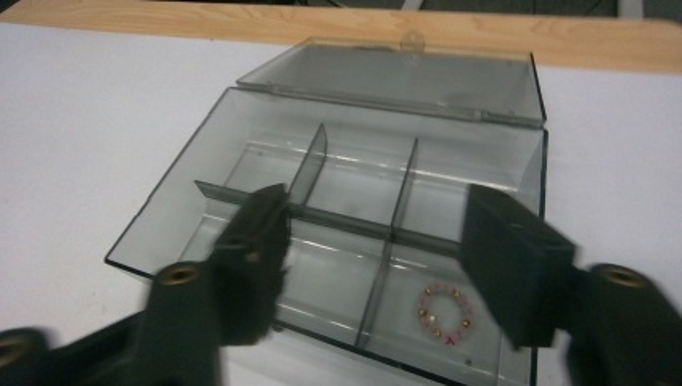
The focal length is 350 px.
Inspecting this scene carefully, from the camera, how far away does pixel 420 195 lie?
208 millimetres

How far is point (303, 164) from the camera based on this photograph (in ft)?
0.672

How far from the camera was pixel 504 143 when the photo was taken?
0.613ft

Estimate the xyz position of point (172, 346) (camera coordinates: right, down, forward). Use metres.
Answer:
(-0.025, 0.023, 0.051)

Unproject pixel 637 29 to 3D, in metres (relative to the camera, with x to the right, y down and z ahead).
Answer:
(0.248, -0.136, 0.291)

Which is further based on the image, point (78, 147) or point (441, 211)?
point (78, 147)

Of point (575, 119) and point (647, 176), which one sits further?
point (575, 119)

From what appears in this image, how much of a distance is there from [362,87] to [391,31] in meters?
0.113

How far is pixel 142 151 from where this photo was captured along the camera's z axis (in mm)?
265

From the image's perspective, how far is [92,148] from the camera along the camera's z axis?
27.6 cm

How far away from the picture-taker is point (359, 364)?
6.41 inches

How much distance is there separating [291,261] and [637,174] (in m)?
0.205

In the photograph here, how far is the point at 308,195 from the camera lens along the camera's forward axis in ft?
0.710

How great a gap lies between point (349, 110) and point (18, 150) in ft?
0.931

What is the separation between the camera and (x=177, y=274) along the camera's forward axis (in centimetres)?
6.8

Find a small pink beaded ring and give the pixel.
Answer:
[446,314]

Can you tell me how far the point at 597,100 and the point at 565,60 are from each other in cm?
7.1

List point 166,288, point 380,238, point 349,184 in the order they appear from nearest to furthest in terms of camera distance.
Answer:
point 166,288 < point 380,238 < point 349,184
